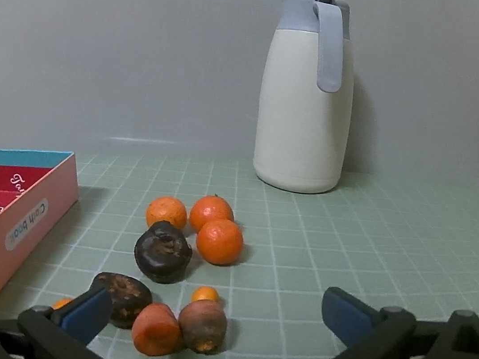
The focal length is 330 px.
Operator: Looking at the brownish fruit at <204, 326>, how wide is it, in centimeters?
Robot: 2.8 centimeters
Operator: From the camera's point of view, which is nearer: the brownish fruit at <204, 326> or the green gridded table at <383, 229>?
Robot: the brownish fruit
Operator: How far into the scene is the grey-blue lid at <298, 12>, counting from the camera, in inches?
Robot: 13.5 inches
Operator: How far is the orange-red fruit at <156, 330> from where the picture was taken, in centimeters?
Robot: 18.0 centimeters
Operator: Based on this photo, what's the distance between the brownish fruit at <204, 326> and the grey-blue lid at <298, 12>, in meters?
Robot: 0.363 meters
